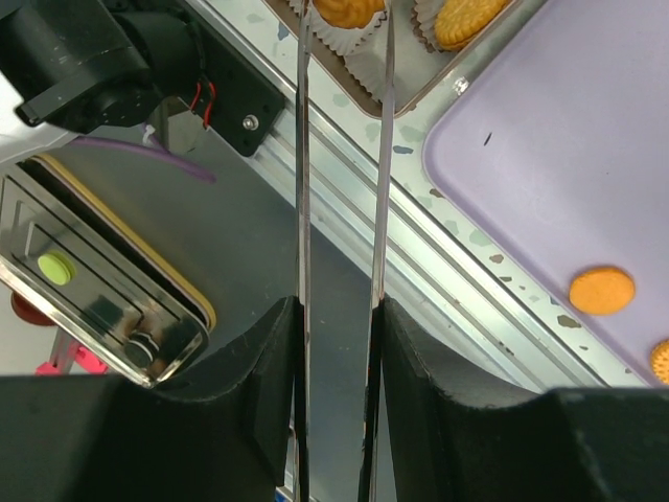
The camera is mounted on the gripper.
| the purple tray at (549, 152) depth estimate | 28 cm |
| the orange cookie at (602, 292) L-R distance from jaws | right by 20 cm |
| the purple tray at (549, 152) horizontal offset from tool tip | right by 14 cm |
